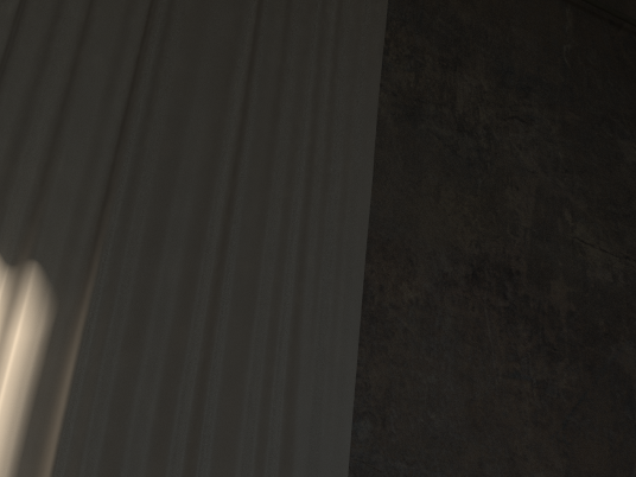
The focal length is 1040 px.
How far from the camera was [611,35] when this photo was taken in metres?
9.31

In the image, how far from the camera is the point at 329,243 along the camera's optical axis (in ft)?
21.2

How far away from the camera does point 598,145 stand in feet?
27.7

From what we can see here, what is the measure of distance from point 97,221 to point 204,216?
64cm

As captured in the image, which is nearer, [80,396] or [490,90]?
[80,396]

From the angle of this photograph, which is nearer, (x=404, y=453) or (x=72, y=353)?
(x=72, y=353)

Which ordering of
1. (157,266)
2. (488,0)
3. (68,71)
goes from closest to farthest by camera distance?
(157,266)
(68,71)
(488,0)

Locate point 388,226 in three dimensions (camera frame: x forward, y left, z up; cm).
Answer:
(698, -47, 8)

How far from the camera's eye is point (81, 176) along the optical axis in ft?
19.5

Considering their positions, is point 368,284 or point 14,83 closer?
point 14,83

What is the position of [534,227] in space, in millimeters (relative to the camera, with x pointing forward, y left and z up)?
(7623, -1559, 73)

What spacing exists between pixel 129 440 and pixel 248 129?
2251mm

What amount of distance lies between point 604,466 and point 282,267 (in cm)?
253

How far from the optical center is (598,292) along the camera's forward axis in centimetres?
758

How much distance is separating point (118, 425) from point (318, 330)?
4.57ft

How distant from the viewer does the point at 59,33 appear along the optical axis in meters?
6.32

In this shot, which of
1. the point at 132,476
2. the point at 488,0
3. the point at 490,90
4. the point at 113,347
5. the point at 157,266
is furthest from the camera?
the point at 488,0

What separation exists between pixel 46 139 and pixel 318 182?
1.69m

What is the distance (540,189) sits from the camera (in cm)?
786

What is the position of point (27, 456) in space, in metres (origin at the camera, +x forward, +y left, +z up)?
(4.93, 1.40, -1.05)

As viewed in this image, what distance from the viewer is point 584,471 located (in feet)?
21.8

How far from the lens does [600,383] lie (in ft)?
23.3

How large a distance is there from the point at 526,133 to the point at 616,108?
44.7 inches
